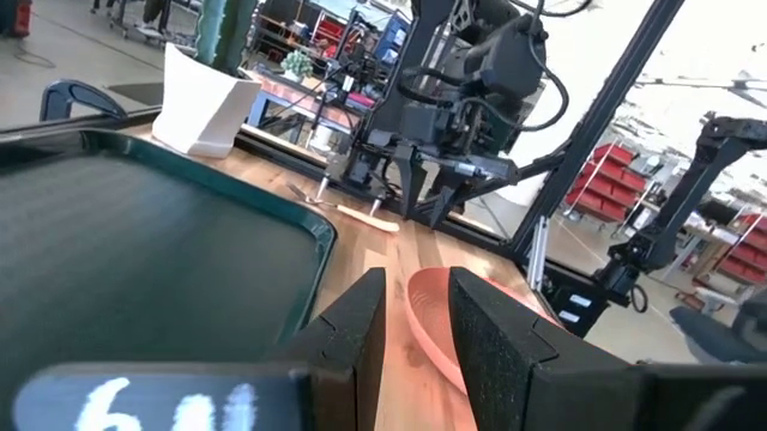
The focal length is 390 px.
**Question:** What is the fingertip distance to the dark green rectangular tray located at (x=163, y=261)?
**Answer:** ~337 millimetres.

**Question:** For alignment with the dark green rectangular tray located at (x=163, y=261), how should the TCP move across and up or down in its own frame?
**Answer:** Left: 221 millimetres, then down: 107 millimetres.

